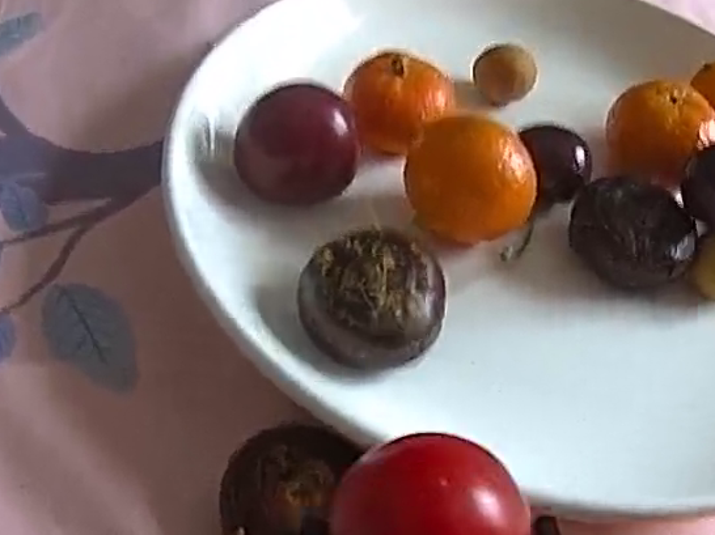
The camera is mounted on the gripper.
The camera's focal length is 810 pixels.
Pick the bigger one in real life: the red tomato at 428,519 or the dark wrinkled passion fruit at 371,296.

The dark wrinkled passion fruit.

Left or right: which way does the dark wrinkled passion fruit at 371,296 travel to reach the white plate at 669,402 in this shot?

Right.

Quick one: in the image, is the white plate at 669,402 right of the red tomato at 428,519 or left of it?

Right.

Image-space vertical direction needed to move the dark wrinkled passion fruit at 371,296 onto the red tomato at 428,519: up or down?

Down.

Should the dark wrinkled passion fruit at 371,296 go down or up in the frame in order to reach the white plate at 669,402?

Down.

Depth from the camera, the white plate at 669,402 as reference: is the red tomato at 428,519 farther or closer?

Closer.

